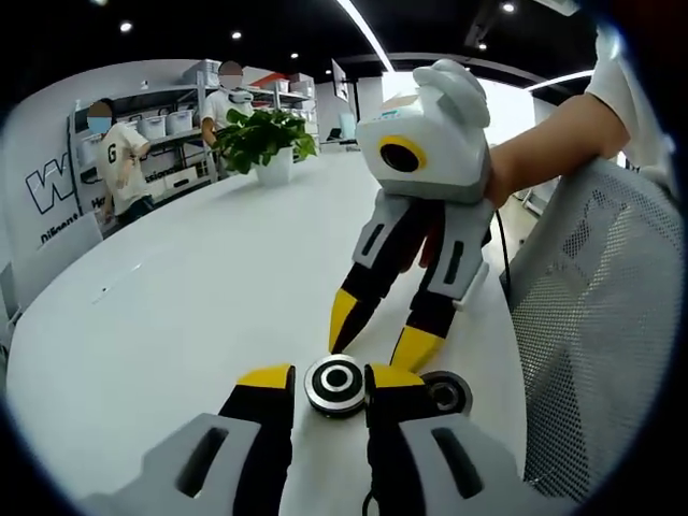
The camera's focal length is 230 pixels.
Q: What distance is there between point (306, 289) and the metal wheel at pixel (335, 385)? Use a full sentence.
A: The straight-line distance between point (306, 289) and the metal wheel at pixel (335, 385) is 12.7 cm.
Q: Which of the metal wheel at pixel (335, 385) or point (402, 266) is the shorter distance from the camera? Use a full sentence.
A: Comparing how far the metal wheel at pixel (335, 385) and point (402, 266) are from the camera, the nearer is the metal wheel at pixel (335, 385).
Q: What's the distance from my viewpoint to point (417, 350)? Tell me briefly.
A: Measured from the camera, point (417, 350) is 11.7 cm away.
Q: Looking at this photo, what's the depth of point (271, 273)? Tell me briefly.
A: Point (271, 273) appears at a camera distance of 27.0 cm.
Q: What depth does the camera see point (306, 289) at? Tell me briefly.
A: Measured from the camera, point (306, 289) is 23.8 cm away.
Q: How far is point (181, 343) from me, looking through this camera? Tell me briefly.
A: In camera coordinates, point (181, 343) has a depth of 17.5 cm.
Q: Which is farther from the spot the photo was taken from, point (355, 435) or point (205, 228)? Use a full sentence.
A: Given point (355, 435) and point (205, 228), the farther one from the lens is point (205, 228).
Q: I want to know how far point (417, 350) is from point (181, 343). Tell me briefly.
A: Between point (417, 350) and point (181, 343), the distance is 21.1 cm.
